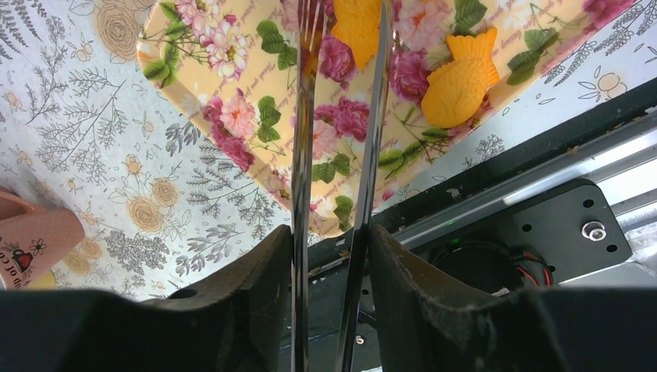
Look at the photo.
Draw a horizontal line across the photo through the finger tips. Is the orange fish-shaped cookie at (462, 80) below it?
No.
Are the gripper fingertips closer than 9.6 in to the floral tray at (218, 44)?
Yes.
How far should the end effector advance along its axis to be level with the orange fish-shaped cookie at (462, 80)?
Approx. 9.8 cm.
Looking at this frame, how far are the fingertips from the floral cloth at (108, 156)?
Approx. 27.8 cm.
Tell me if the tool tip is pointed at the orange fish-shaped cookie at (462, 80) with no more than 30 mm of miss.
No.
